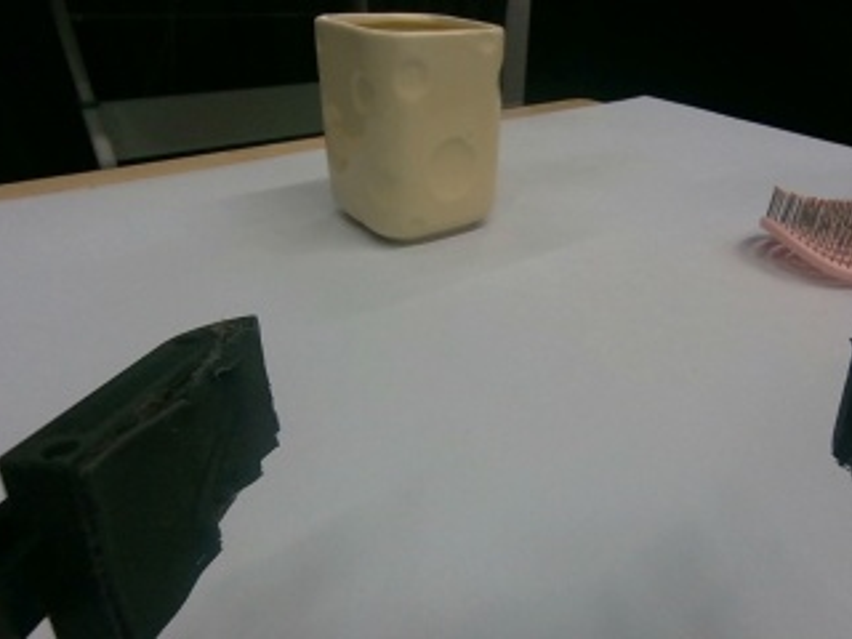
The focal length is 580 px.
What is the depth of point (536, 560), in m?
0.162
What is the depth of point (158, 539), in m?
0.064
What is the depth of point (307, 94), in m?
1.750
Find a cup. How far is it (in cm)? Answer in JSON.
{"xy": [408, 65], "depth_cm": 27.3}
